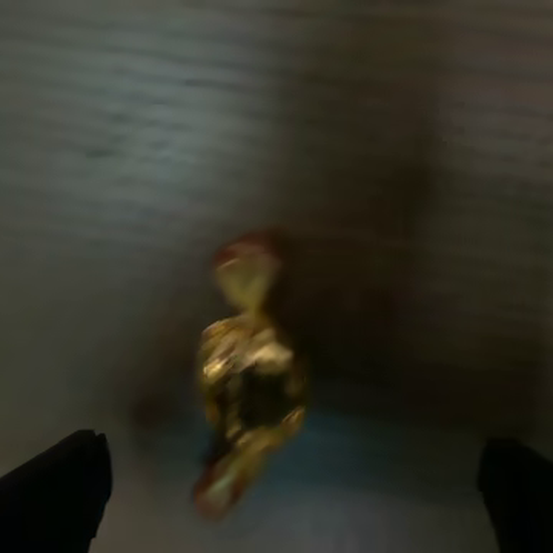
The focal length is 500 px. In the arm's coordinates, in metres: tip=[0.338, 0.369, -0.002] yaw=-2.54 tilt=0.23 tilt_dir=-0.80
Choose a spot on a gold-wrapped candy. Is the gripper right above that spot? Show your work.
Gold-wrapped candy: pixel (246, 386)
Spot straight below the gripper: (304, 416)
Error right in the image: about -0.010 m
Error up in the image: about 0.013 m
Image right, in the arm's axes = (cos(yaw), sin(yaw)) = (cos(-2.54), sin(-2.54)) = (-0.824, -0.566)
Image up, in the arm's axes = (-sin(yaw), cos(yaw)) = (0.566, -0.824)
Move = error right * image right + error up * image up = -0.010 * (-0.824, -0.566) + 0.013 * (0.566, -0.824) = (0.016, -0.005) m
New position = tip + move = (0.338, 0.369) + (0.016, -0.005) = (0.354, 0.364) m
Distance to move = sqrt(0.016^2 + (-0.005)^2) = 0.017 m
Lined up (within 0.02 m)? 0.017 < 0.02, so yes
